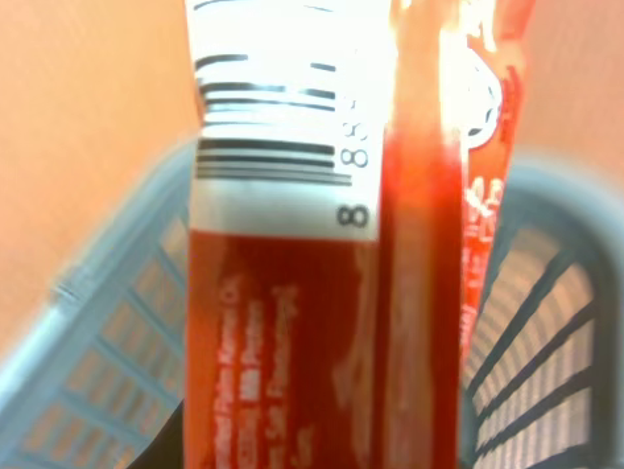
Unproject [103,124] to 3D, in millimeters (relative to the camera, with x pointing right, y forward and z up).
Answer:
(-183, 363, 96)

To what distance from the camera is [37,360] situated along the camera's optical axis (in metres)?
0.23

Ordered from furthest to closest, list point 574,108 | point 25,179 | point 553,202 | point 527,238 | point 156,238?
1. point 574,108
2. point 25,179
3. point 156,238
4. point 527,238
5. point 553,202

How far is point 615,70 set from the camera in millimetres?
356

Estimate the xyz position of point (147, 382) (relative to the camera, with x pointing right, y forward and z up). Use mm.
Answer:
(-126, 319, -113)

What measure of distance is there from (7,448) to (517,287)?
12.78 inches

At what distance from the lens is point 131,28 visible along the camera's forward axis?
36.6 cm

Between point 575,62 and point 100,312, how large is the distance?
41.1cm

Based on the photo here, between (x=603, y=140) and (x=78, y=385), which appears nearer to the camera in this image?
(x=78, y=385)

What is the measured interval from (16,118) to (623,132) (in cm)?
50.8

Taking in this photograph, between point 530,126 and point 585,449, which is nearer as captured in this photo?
point 585,449

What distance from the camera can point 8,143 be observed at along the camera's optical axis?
0.31 metres

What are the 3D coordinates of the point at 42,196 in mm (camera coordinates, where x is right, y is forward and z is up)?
(-220, 333, 31)

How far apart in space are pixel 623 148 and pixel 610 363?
290mm

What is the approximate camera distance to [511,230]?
10.83 inches

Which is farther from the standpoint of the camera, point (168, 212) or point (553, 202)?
point (168, 212)

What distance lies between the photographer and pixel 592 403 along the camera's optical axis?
196 mm

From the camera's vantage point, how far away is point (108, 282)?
26.7 centimetres

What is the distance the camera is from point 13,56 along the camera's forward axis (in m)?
0.31

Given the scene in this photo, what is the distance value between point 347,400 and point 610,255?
22.0cm

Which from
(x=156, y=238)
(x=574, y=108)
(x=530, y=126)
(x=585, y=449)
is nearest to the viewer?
(x=585, y=449)

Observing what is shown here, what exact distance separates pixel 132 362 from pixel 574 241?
0.29m

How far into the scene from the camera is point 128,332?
0.29m
